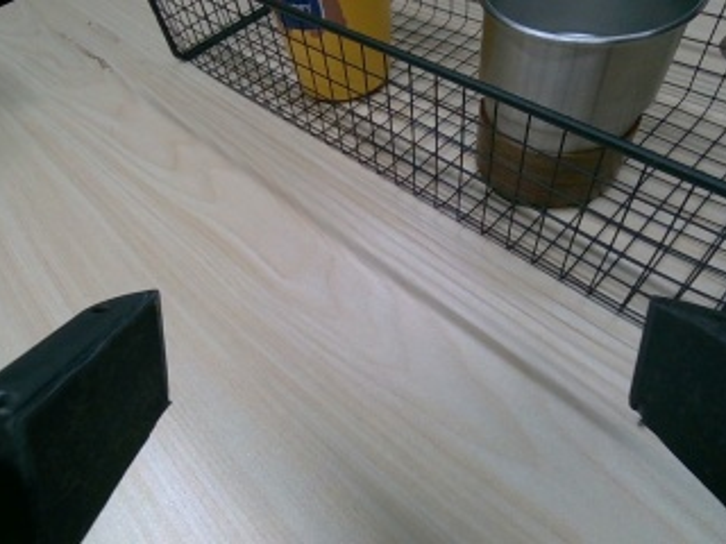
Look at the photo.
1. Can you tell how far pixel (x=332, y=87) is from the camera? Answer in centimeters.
I'd estimate 29.2 cm.
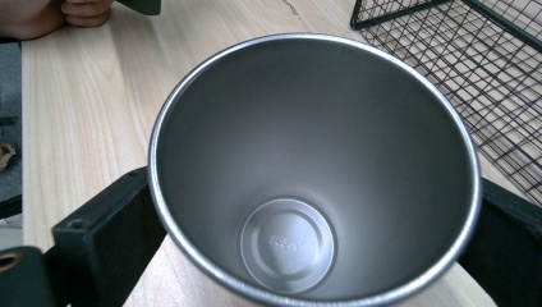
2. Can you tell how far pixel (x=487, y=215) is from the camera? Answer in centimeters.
I'd estimate 6.8 cm.
